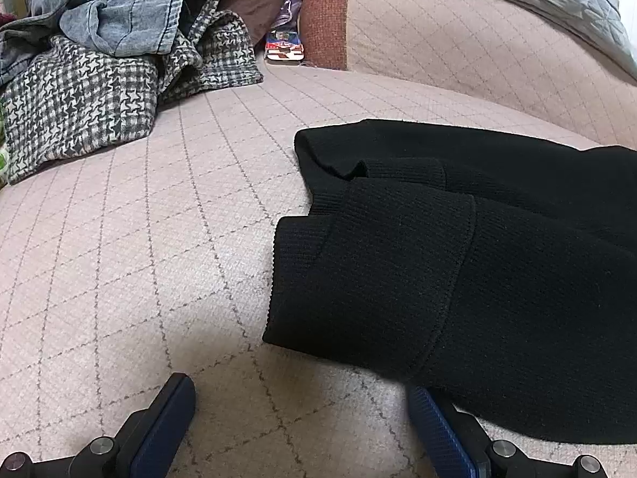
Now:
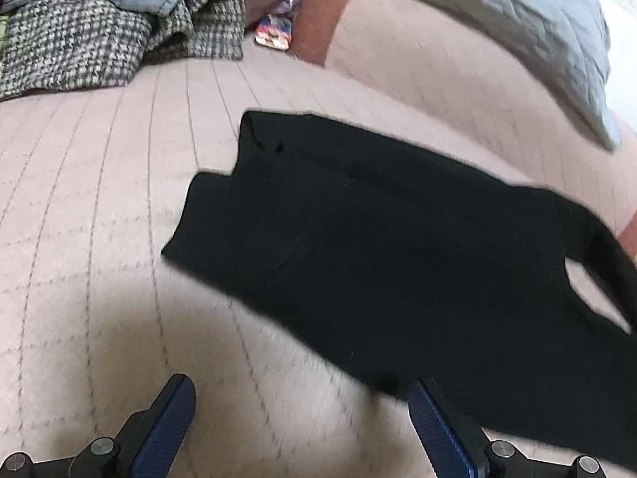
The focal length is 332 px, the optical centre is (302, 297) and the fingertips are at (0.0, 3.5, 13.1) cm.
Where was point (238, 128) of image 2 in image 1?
[293, 154]
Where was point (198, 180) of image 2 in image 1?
[283, 227]
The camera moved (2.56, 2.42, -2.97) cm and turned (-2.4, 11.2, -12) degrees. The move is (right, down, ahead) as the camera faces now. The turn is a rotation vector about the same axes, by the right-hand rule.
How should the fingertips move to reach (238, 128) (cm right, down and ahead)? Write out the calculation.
Match in image 1: (293, 154)
Lens distortion: too large to triangulate
Estimated depth ≈ 24.0 cm
Right of the camera ≈ -5.2 cm
Down from the camera ≈ -13.7 cm
From the fingertips = (right, down, depth) − fingertips = (-5.2, -13.7, 24.0) − (0.0, 3.5, 13.1) = (-5.2, -17.2, 10.9) cm
If I closed now, would that point be between the fingertips? no
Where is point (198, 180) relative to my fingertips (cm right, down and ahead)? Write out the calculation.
Match in image 1: (283, 227)
Lens distortion: too large to triangulate
Estimated depth ≈ 17.9 cm
Right of the camera ≈ -6.0 cm
Down from the camera ≈ -6.9 cm
From the fingertips = (right, down, depth) − fingertips = (-6.0, -6.9, 17.9) − (0.0, 3.5, 13.1) = (-6.0, -10.4, 4.8) cm
If I closed now, would that point be between the fingertips? no
